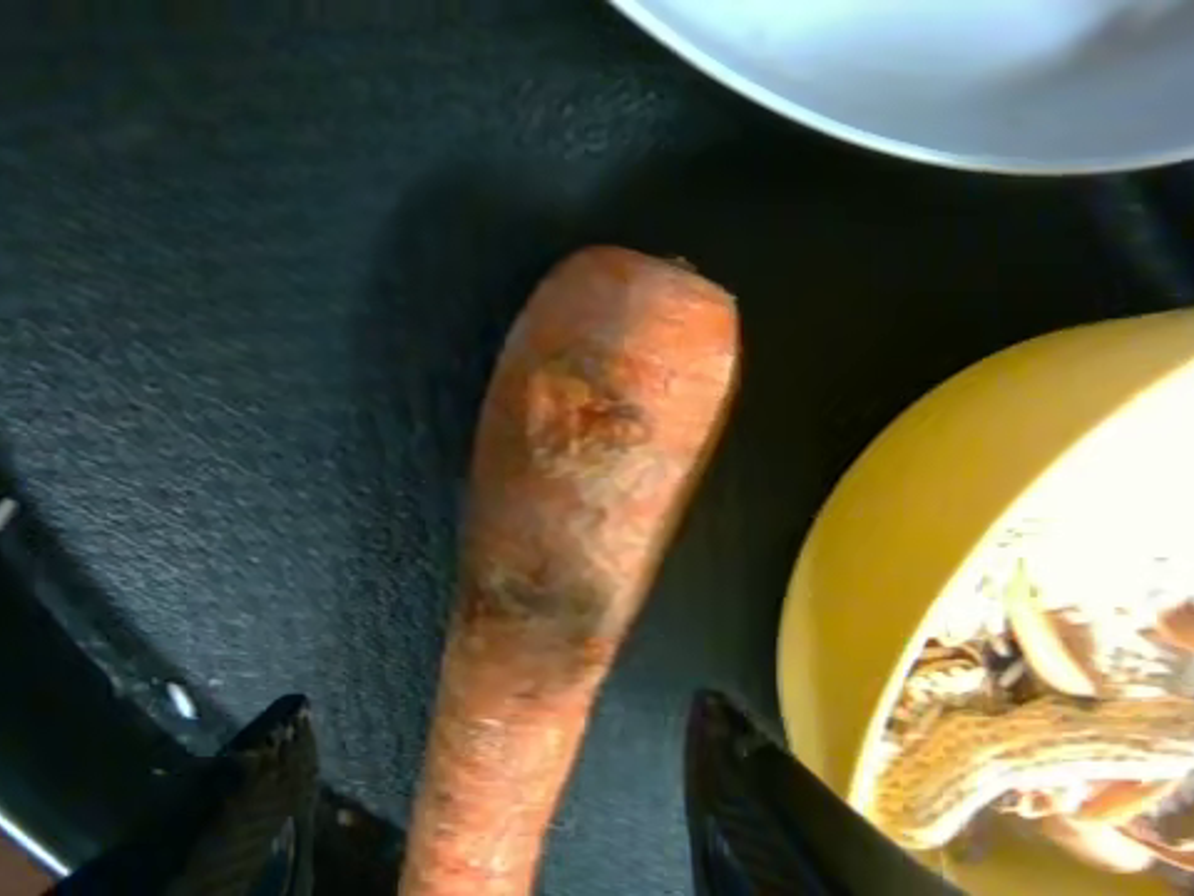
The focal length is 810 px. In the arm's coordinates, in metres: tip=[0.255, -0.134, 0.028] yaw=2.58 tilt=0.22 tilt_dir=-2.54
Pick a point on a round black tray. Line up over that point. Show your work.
Round black tray: at (83, 324)
Spot straight below the gripper: (492, 687)
Error right in the image ≈ -0.057 m
Error up in the image ≈ 0.045 m
Image right, in the arm's axes = (cos(yaw), sin(yaw)) = (cos(2.58), sin(2.58)) = (-0.846, 0.533)
Image up, in the arm's axes = (-sin(yaw), cos(yaw)) = (-0.533, -0.846)
Move = error right * image right + error up * image up = -0.057 * (-0.846, 0.533) + 0.045 * (-0.533, -0.846) = (0.024, -0.068) m
Goal = tip + move = (0.255, -0.134) + (0.024, -0.068) = (0.279, -0.202) m
Length of the move = sqrt(0.024^2 + (-0.068)^2) = 0.072 m
Lined up before moving (within 0.02 m)? 0.072 >= 0.02, so no
